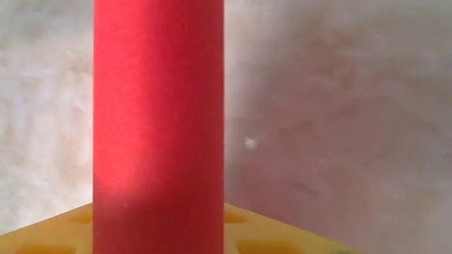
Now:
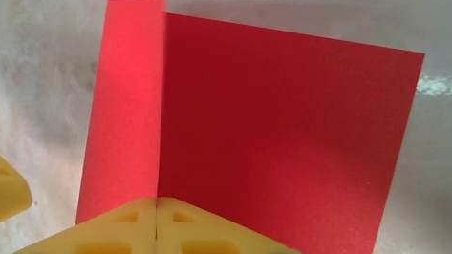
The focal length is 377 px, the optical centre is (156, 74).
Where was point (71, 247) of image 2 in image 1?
on the gripper
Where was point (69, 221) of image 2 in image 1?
[76, 178]
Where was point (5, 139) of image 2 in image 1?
[18, 140]
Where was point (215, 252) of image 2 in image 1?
on the gripper
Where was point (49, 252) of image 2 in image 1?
on the gripper
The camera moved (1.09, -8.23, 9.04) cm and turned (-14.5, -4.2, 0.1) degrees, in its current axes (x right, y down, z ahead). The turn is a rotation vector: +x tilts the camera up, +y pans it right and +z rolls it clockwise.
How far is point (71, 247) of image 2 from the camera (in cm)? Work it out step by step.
Same point in image 1: it moves with the camera, so can't triangulate
Estimated depth ≈ 6.7 cm
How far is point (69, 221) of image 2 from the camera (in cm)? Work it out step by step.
Same point in image 1: (76, 178)
Lens distortion: small
Without the rotation = (76, 178) rotated by (14.5, 4.2, -0.1) degrees = (107, 79)
Shift in y = 79 - 221 = -142 px
Pixels from centre = 79 - 74 = 5 px
Depth = (focal length · move down - pixels from centre · move ahead) / shift = (377 · (-8.23) - 5 · 9.04) / (-142) = (-3102.71 - 45.2) / (-142) = -3147.91 / (-142) = 22.2 cm
